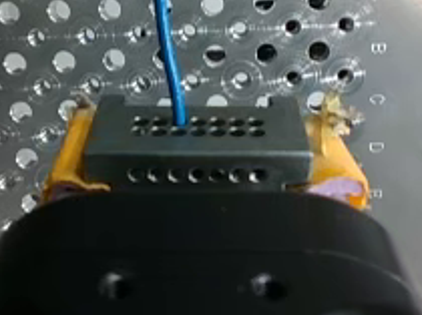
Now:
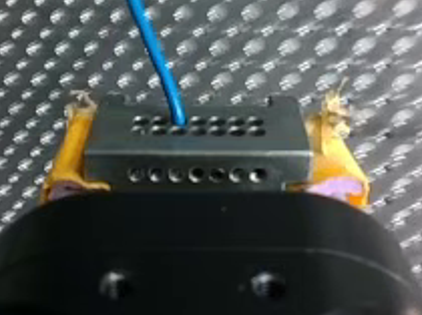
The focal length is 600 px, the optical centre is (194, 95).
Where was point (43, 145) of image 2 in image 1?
out of view
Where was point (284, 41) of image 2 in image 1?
out of view
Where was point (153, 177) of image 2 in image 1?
moved
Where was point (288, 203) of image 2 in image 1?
on the gripper
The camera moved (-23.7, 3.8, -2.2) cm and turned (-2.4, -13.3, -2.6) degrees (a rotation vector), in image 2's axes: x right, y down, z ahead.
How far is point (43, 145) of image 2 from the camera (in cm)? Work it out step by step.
In image 1: out of view, so can't triangulate
Depth by eye ≈ 39.9 cm
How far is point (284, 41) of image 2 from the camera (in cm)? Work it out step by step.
In image 1: out of view, so can't triangulate
Depth by eye ≈ 33.4 cm
